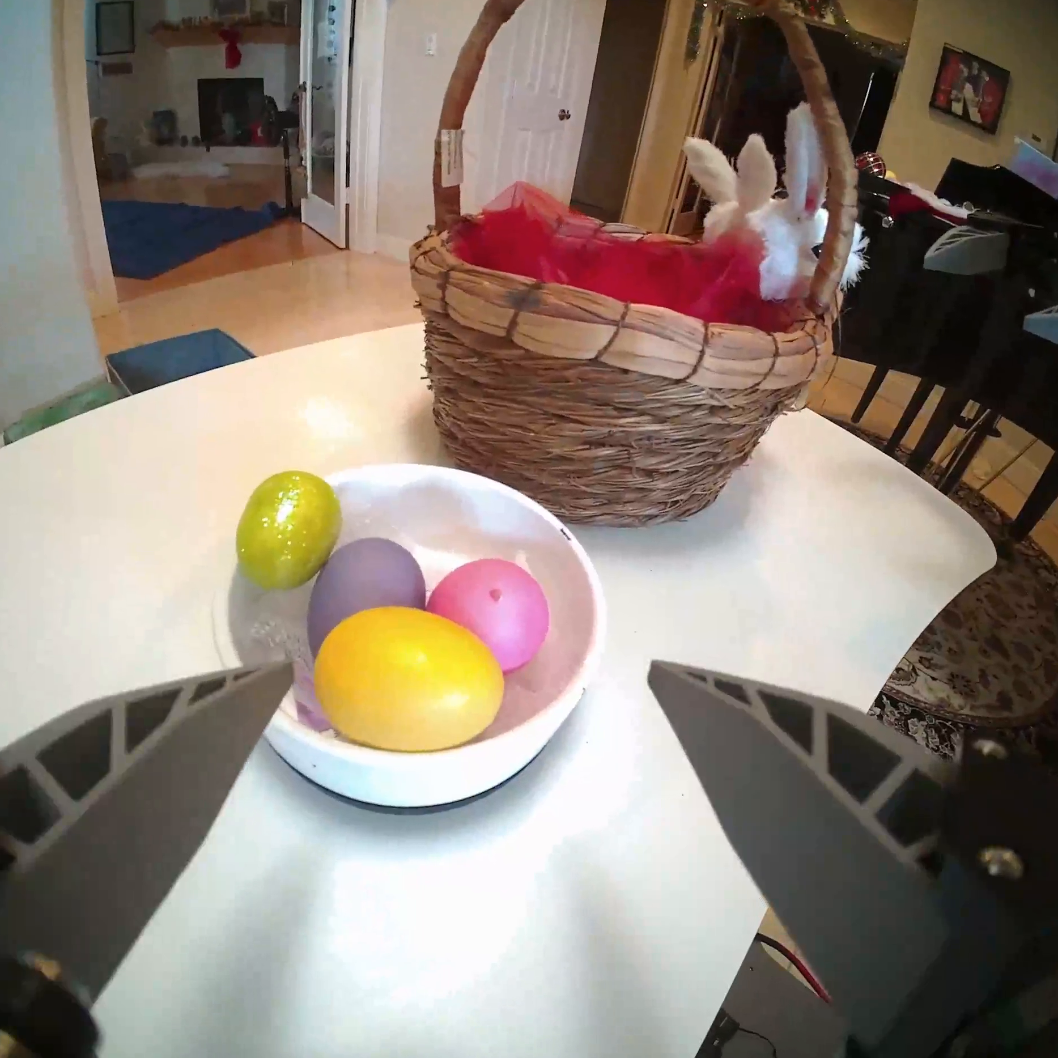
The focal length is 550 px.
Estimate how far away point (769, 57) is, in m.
3.391
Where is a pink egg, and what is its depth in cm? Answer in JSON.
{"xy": [493, 598], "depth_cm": 17.7}
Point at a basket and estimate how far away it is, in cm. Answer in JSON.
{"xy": [614, 410], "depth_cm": 25.3}
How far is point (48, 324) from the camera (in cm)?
111.3
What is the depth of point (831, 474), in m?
0.393
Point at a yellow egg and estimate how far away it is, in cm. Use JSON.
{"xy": [407, 679], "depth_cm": 14.5}
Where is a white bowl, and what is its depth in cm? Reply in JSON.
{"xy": [447, 515], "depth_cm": 25.2}
